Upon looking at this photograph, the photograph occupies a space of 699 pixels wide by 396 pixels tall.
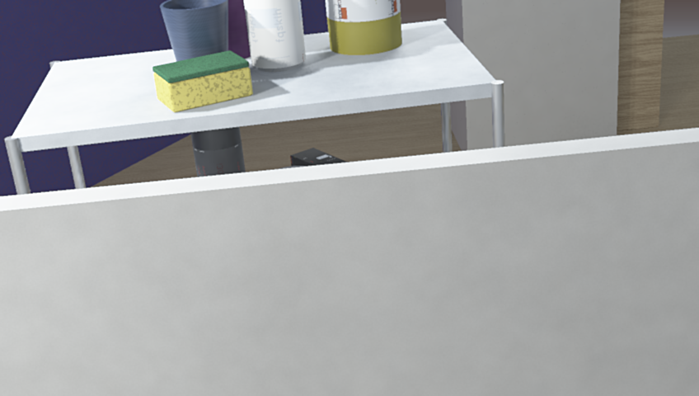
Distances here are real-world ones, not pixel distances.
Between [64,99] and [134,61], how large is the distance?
5.81 inches

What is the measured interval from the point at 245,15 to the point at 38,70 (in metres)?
3.05

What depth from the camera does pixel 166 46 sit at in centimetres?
463.0

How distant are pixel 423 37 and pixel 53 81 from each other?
0.45 meters

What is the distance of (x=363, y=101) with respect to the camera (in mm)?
1024

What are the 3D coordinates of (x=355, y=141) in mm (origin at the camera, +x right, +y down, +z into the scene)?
(28, -260, 4589)

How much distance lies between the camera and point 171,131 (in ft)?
3.32

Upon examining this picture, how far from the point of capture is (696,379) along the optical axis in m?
0.60

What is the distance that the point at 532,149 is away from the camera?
543 millimetres

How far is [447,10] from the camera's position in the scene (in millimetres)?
4374

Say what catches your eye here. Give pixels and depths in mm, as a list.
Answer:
- cup (196, 27): 1078 mm

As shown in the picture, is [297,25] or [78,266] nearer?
[78,266]

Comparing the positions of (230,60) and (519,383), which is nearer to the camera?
(519,383)

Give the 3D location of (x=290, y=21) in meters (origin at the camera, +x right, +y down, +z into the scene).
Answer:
(-0.066, -0.197, 1.112)

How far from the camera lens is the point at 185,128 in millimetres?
1012

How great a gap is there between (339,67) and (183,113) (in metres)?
0.20

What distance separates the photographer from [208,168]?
1258mm

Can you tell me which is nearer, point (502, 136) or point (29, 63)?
point (502, 136)
